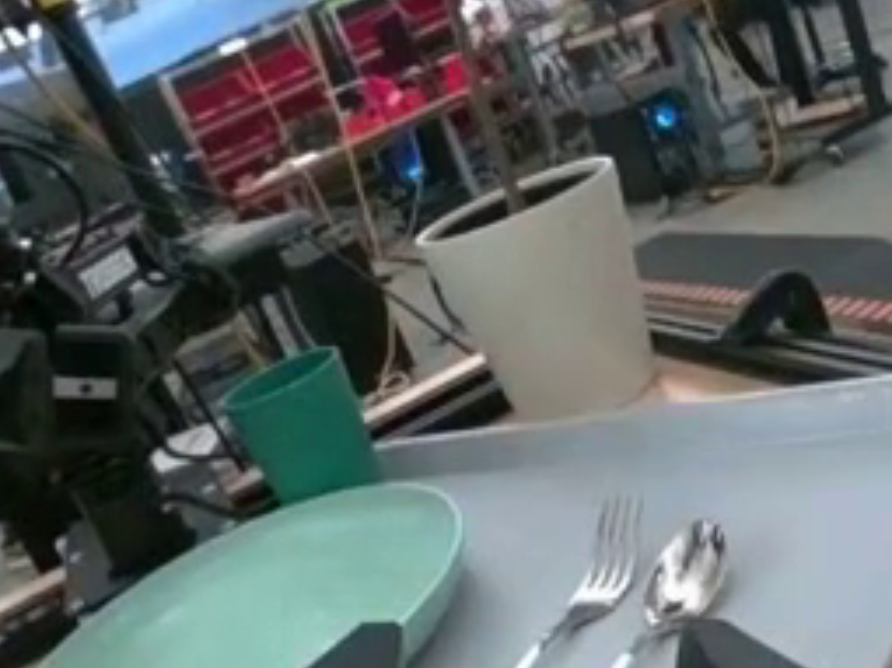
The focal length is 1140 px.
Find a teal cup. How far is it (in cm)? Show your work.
Location: (292, 407)
Endpoints: (253, 453), (359, 408)
Size in pixels = √((359 − 253)² + (453 − 408)²) = 115 px
True size ≈ 7.1 cm
Distance from the camera = focal length × true size / size in pixels = 1140 × 7.1 / 115 = 70.4 cm
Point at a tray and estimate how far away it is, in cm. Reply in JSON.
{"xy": [834, 470], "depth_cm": 52.6}
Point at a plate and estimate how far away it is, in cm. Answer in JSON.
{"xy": [222, 627], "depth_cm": 64.8}
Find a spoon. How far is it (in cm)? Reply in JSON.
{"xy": [694, 561], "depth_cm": 48.4}
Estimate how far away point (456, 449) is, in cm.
73.4
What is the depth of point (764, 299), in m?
0.69
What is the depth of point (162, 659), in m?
0.64
